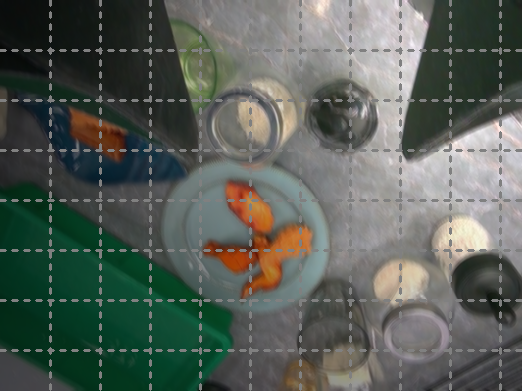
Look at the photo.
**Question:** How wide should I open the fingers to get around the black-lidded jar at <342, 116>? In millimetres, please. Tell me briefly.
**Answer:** Somewhere near 61 mm.

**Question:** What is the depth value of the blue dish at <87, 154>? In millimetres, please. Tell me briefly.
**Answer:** That's 427 mm.

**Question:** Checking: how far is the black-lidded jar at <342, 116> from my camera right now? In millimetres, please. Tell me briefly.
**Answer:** Depth: 288 mm.

